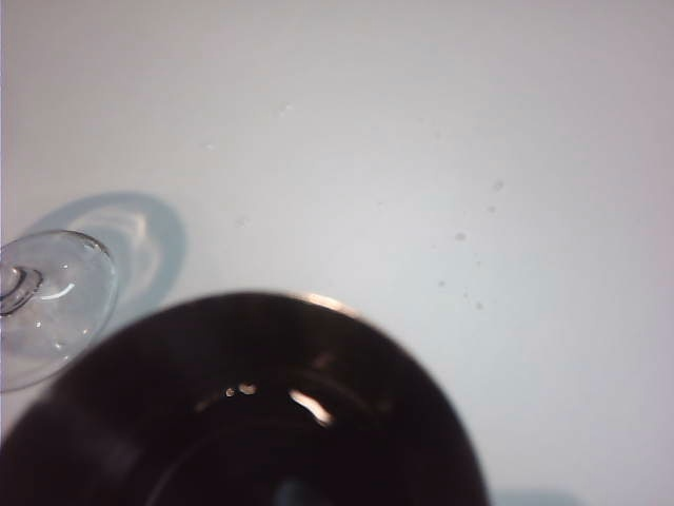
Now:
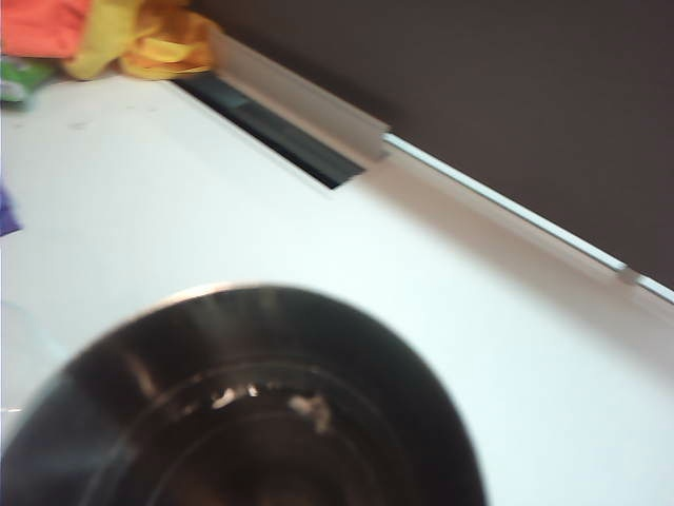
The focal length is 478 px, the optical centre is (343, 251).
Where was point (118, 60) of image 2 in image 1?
out of view
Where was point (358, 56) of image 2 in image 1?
out of view
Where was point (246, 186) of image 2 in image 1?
out of view
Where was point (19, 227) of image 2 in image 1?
out of view
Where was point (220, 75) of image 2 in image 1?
out of view
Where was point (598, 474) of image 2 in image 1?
out of view
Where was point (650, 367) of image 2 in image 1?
out of view
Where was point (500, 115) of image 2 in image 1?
out of view
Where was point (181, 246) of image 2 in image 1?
out of view
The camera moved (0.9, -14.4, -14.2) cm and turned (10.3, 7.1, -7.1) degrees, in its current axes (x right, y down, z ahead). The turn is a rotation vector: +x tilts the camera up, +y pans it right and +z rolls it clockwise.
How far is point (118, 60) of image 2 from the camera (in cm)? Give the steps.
Match in image 1: out of view, so can't triangulate
Depth by eye ≈ 75.0 cm
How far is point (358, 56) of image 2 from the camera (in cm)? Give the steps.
Match in image 1: out of view, so can't triangulate
Depth by eye ≈ 60.5 cm
